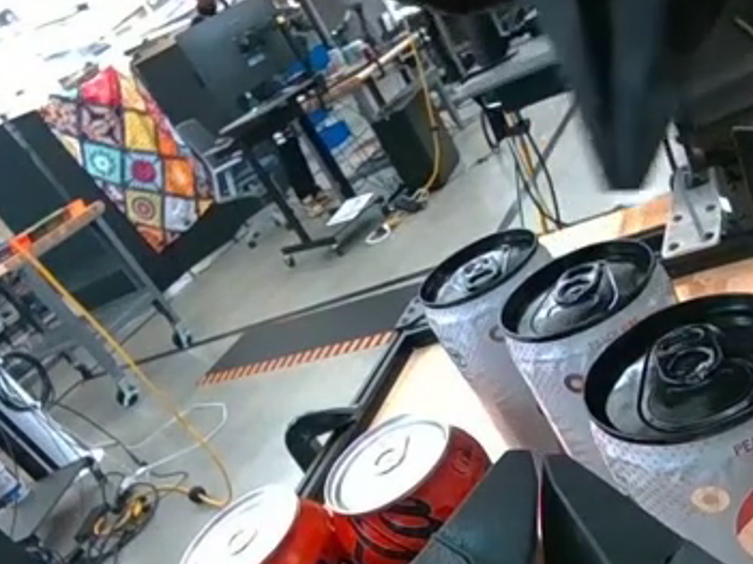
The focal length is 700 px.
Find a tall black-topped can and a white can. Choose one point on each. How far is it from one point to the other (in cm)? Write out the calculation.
Tall black-topped can: pixel (713, 406), depth ≈ 15.3 cm
White can: pixel (475, 279), depth ≈ 27.7 cm
Difference across the image ≈ 6.7 cm
Depth difference = 27.7 - 15.3 = 12.4 cm
Distance = sqrt(difference across the image^2 + depth difference^2) = sqrt(6.7^2 + 12.4^2) = 14.1 cm
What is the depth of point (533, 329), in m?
0.222
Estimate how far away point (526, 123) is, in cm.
112.4
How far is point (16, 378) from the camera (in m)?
3.271
